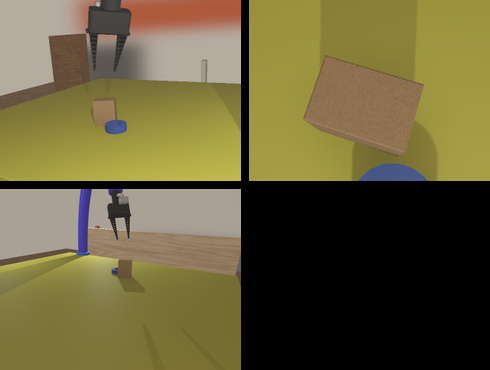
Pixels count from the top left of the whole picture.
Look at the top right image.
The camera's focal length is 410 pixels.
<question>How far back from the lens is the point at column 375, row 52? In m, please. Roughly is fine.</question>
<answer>0.32 meters</answer>
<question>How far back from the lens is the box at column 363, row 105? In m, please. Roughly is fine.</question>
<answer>0.24 meters</answer>
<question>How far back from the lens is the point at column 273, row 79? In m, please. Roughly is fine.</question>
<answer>0.32 meters</answer>
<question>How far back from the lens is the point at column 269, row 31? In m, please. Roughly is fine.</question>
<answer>0.33 meters</answer>
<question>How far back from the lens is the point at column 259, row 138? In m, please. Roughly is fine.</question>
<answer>0.31 meters</answer>
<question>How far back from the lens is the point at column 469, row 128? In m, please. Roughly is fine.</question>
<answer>0.31 meters</answer>
